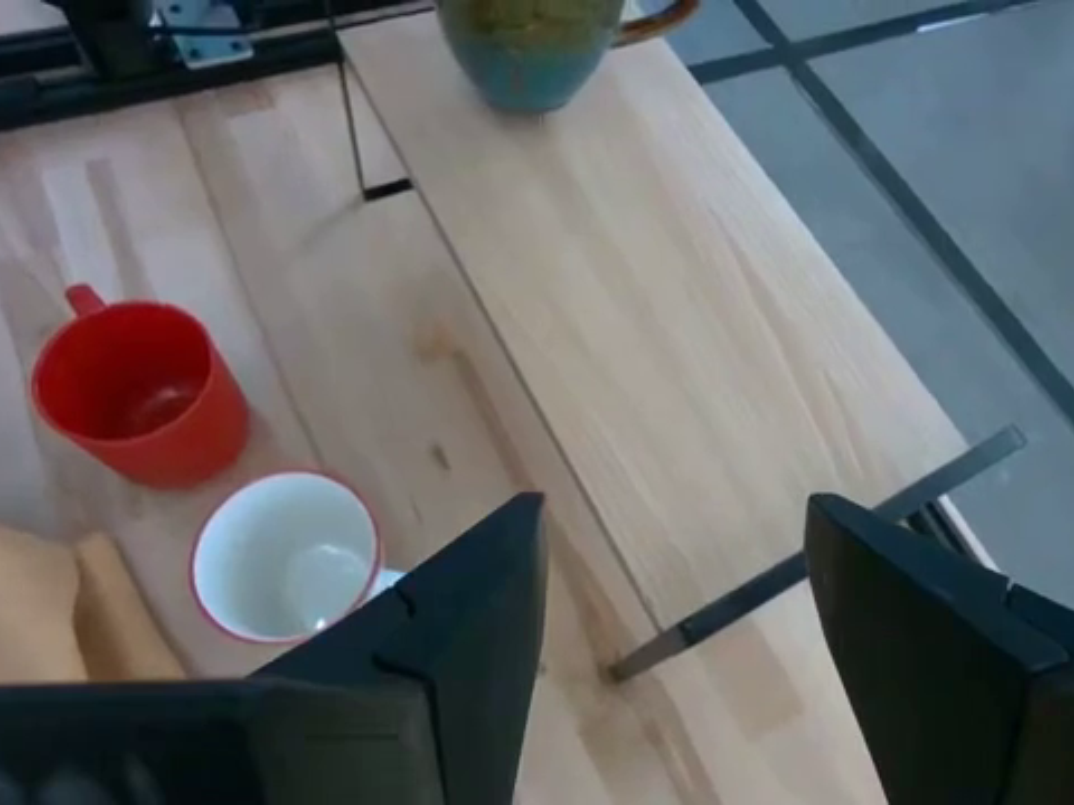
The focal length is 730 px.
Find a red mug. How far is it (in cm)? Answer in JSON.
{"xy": [135, 392], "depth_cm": 43.4}
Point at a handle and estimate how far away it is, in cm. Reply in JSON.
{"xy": [86, 302], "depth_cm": 39.8}
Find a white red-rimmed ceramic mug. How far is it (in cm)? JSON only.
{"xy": [285, 562], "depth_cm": 42.1}
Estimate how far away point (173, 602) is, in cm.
40.9
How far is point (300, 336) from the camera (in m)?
0.492
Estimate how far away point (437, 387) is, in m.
0.497
